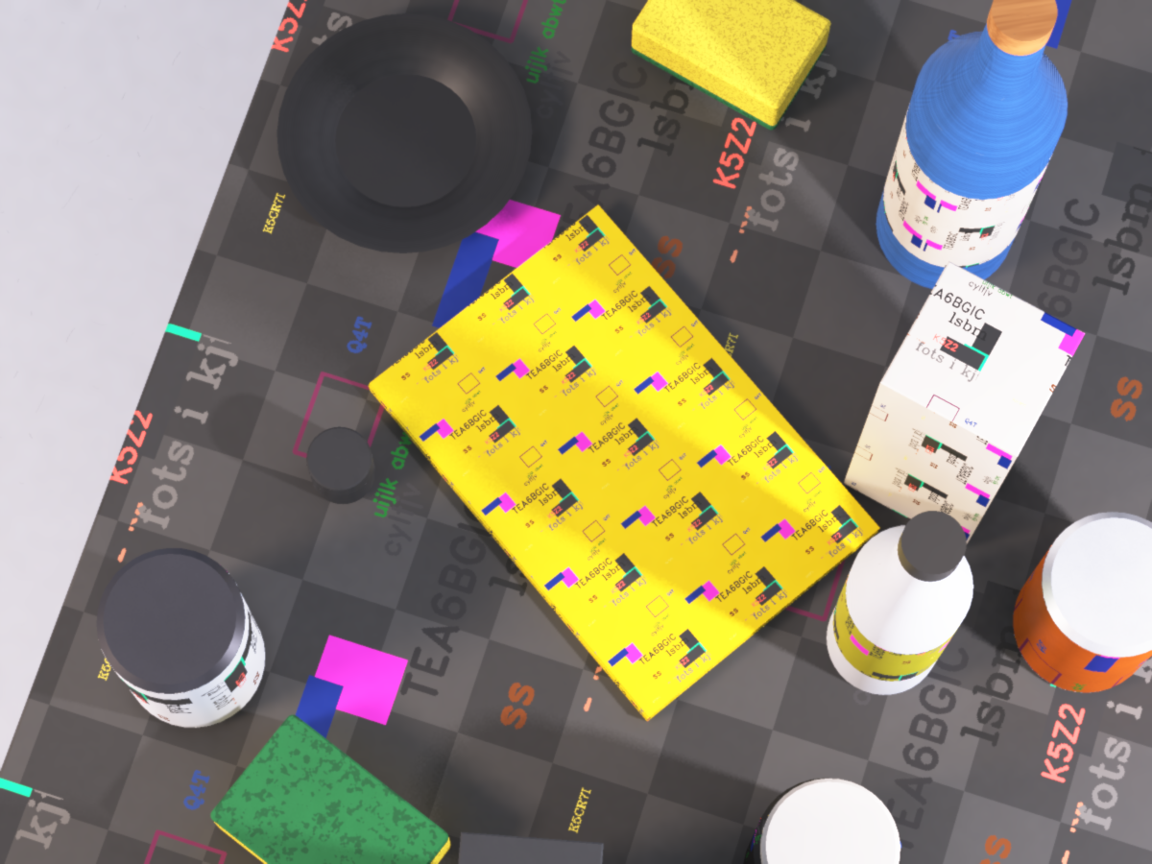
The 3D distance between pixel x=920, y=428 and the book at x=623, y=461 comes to 21 cm.
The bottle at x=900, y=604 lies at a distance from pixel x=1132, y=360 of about 28 cm.
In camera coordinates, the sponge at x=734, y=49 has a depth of 166 cm.
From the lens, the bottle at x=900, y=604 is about 144 cm away.
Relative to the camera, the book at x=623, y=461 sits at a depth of 162 cm.
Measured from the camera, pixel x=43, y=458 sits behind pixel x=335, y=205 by 75 cm.
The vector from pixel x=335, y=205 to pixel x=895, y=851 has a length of 48 cm.
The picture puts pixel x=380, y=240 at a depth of 165 cm.
